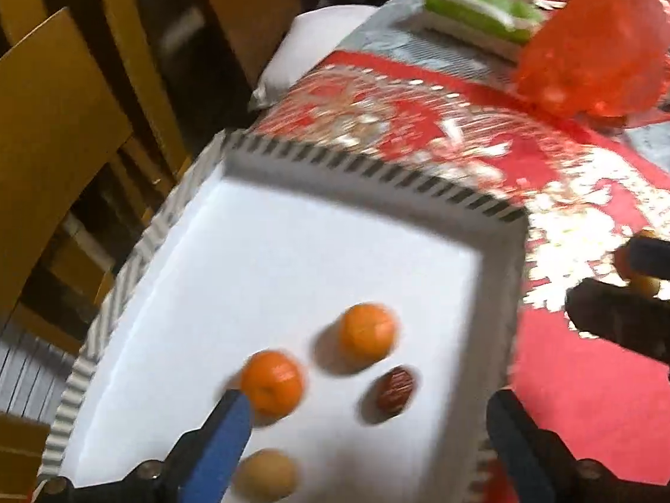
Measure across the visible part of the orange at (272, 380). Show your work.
True span ≈ 3.3 cm
Endpoints: (255, 354), (293, 410)
Span in pixels = √((293 - 255)² + (410 - 354)²) = 68 px
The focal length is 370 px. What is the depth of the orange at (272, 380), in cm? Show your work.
Distance = focal length · true span / span in pixels = 370 · 3.3 / 68 = 18.0 cm
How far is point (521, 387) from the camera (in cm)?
20.1
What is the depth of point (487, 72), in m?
0.356
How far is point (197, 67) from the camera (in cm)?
60.4
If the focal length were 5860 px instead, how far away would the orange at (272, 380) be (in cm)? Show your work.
Distance = focal length · true span / span in pixels = 5860 · 3.3 / 68 = 284.4 cm
